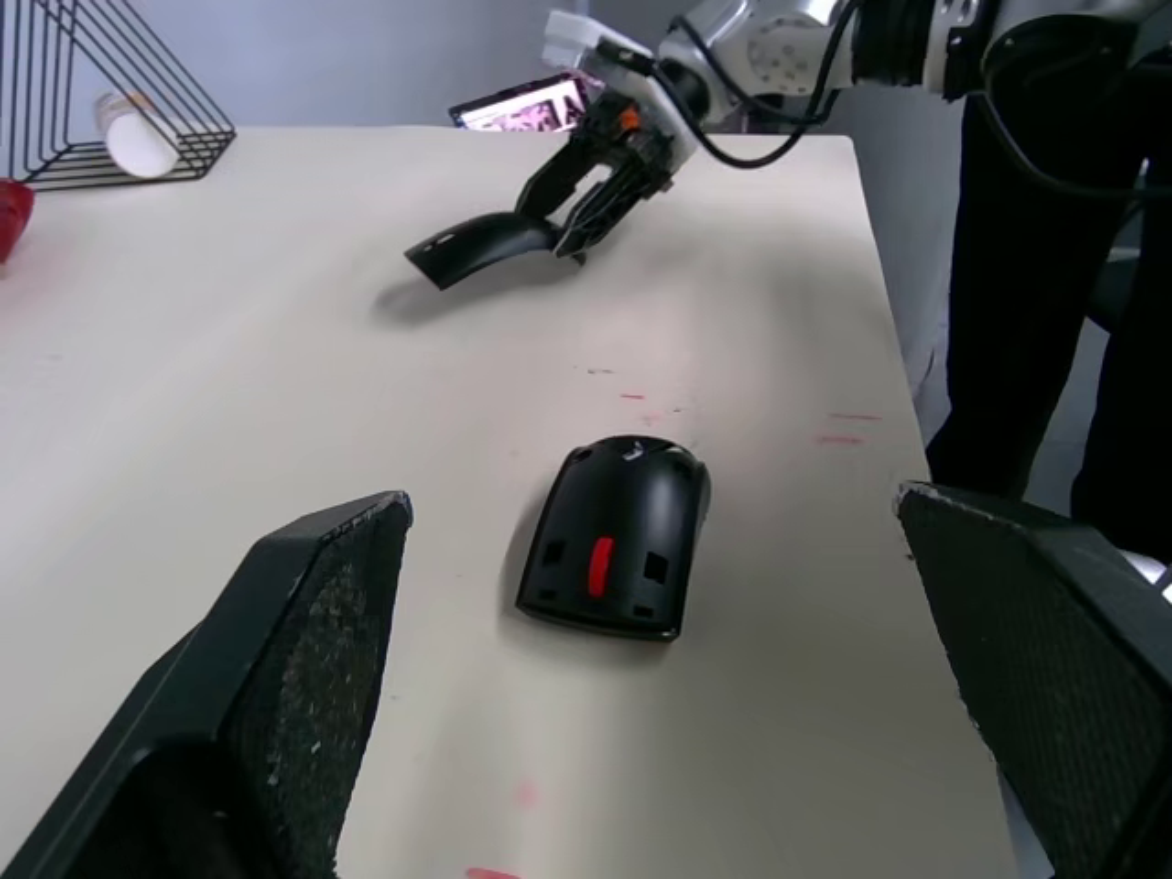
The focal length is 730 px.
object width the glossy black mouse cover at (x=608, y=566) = 5.6 cm
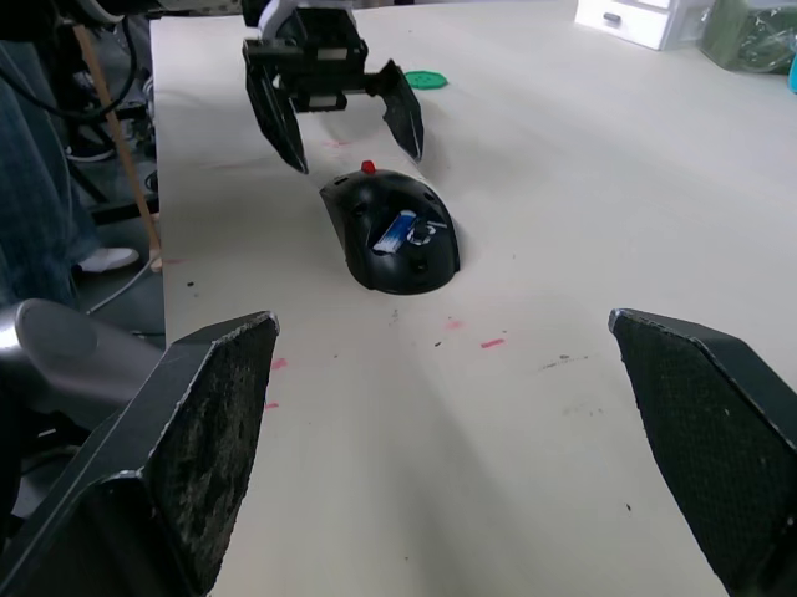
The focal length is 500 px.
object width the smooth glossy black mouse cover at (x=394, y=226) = 6.3 cm
